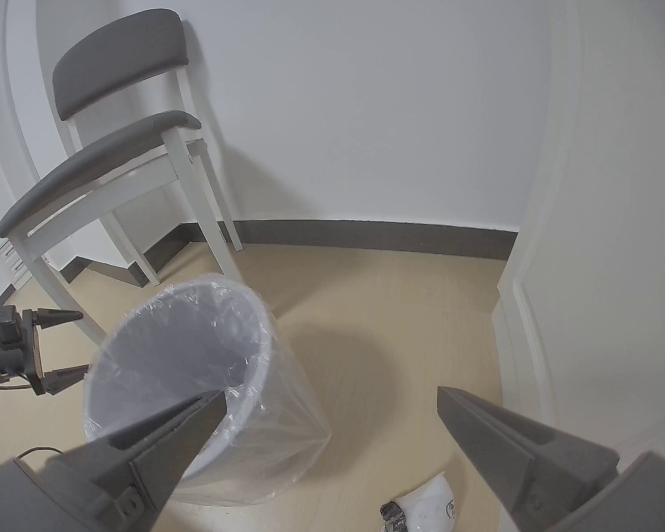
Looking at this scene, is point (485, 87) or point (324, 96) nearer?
point (485, 87)

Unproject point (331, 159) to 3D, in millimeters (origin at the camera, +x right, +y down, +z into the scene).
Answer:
(-1, -263, 546)

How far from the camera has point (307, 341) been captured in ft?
1.513

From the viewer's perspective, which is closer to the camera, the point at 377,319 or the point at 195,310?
the point at 195,310

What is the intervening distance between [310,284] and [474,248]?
456 millimetres

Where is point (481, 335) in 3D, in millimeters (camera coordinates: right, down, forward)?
(304, 137, 409)

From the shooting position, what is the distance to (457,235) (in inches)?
22.25

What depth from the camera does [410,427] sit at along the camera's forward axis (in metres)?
0.305

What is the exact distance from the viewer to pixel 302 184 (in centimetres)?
61.3

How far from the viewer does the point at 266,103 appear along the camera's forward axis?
48.7 cm

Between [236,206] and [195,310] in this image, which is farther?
[236,206]

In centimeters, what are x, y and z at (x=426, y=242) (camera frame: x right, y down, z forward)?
(25.7, -6.6, 60.7)

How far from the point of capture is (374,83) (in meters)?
0.406

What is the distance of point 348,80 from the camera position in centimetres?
41.4

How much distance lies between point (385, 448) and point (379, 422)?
0.138 feet

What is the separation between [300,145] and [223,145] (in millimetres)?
246

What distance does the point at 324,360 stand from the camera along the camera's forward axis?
1.389 ft

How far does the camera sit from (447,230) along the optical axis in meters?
0.567

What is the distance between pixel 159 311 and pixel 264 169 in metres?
0.504

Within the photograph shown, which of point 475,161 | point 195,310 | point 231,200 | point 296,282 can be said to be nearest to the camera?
point 195,310

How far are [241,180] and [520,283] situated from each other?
728mm

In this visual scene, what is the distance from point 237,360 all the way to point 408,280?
16.95 inches

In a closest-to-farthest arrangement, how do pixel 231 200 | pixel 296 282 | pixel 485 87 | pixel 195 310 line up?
pixel 195 310
pixel 485 87
pixel 296 282
pixel 231 200
